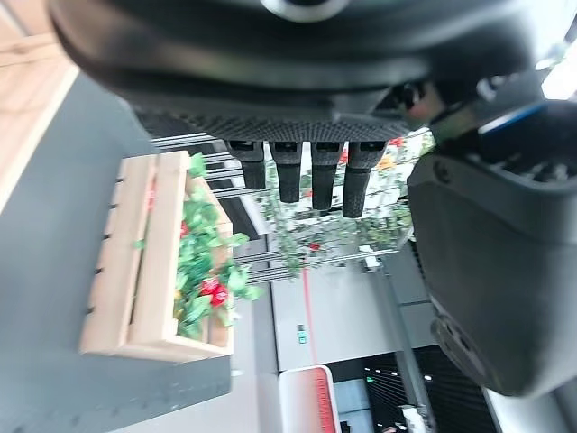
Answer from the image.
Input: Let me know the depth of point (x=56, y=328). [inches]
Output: Approx. 15.0 inches
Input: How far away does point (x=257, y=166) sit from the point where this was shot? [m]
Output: Approx. 0.143 meters
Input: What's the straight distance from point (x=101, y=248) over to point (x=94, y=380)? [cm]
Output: Approx. 21.4 centimeters
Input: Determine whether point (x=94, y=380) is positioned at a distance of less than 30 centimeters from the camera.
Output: Nope
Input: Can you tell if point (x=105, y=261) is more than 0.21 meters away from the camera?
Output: Yep
